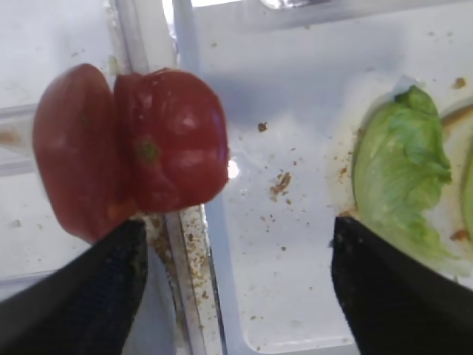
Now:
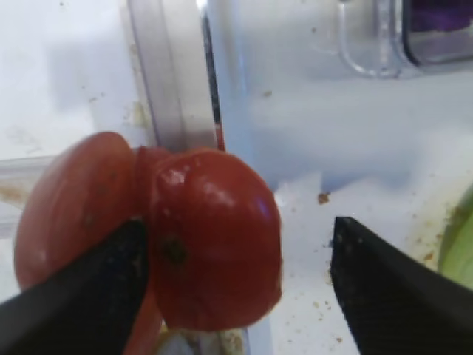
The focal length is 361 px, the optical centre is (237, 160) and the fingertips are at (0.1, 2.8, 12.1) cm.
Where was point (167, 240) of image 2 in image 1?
[142, 142]
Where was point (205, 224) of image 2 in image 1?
[170, 123]
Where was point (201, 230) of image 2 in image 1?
[168, 129]
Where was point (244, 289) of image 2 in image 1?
[200, 172]
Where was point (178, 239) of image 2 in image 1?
[150, 139]
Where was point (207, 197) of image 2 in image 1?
[171, 103]
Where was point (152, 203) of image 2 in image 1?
[130, 111]
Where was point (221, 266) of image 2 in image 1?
[183, 155]
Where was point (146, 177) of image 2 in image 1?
[124, 92]
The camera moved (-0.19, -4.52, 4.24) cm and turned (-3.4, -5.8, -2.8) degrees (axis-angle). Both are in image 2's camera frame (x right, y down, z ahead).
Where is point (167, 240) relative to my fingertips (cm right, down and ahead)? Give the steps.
In image 1: (142, 142)
Lens distortion: small
Without the rotation = (142, 142) rotated by (3.4, 5.8, 2.8) degrees = (181, 117)
Disparity in y = 117 - 240 = -123 px
Pixels from centre = 117 - 160 = -43 px
Depth = (focal length * move down - pixels from centre * move ahead) / disparity = (361 * (-4.52) - (-43) * 4.24) / (-123) = (-1631.72 - (-182.32)) / (-123) = -1449.4 / (-123) = 11.8 cm
Right of the camera = (x - centre x) * depth / focal length = (167 - 237) * 11.8 / 361 = -2.3 cm
Down from the camera = (y - centre y) * depth / focal length = (240 - 160) * 11.8 / 361 = 2.6 cm
From the fingertips = (right, down, depth) - fingertips = (-2.3, 2.6, 11.8) - (0.1, 2.8, 12.1) = (-2.4, -0.2, -0.3) cm
Would the fingertips close on that exact spot? maybe
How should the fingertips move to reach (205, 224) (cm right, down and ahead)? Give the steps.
In image 1: (170, 123)
Lens distortion: small
Without the rotation = (170, 123) rotated by (3.4, 5.8, 2.8) degrees = (209, 99)
Disparity in y = 99 - 224 = -125 px
Pixels from centre = 99 - 160 = -61 px
Depth = (focal length * move down - pixels from centre * move ahead) / disparity = (361 * (-4.52) - (-61) * 4.24) / (-125) = (-1631.72 - (-258.64)) / (-125) = -1373.08 / (-125) = 11.0 cm
Right of the camera = (x - centre x) * depth / focal length = (205 - 237) * 11.0 / 361 = -1.0 cm
Down from the camera = (y - centre y) * depth / focal length = (224 - 160) * 11.0 / 361 = 2.0 cm
From the fingertips = (right, down, depth) - fingertips = (-1.0, 2.0, 11.0) - (0.1, 2.8, 12.1) = (-1.1, -0.8, -1.1) cm
Would the fingertips close on that exact spot? maybe
